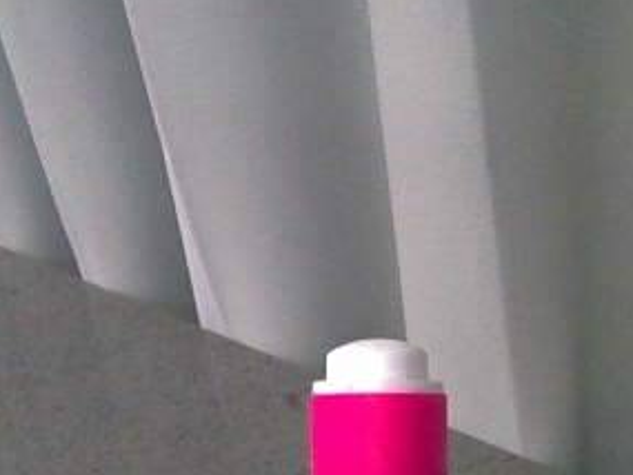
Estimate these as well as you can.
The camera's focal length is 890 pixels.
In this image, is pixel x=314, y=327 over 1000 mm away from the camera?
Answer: No
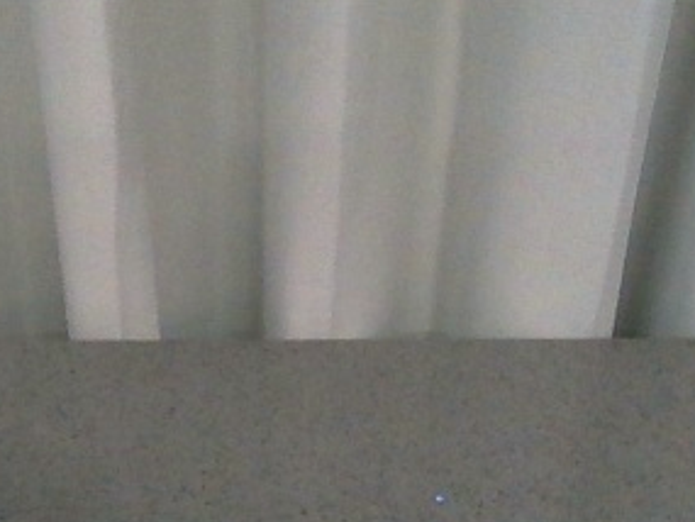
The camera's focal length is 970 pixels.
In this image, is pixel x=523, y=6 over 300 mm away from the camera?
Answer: Yes
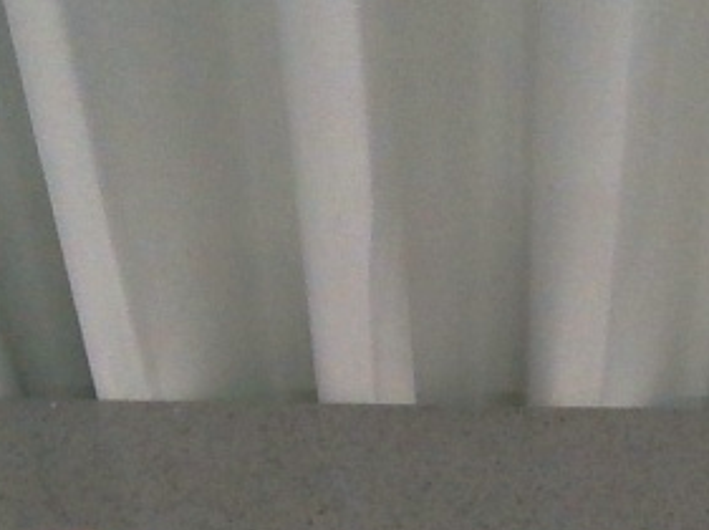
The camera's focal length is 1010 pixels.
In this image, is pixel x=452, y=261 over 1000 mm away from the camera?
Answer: No
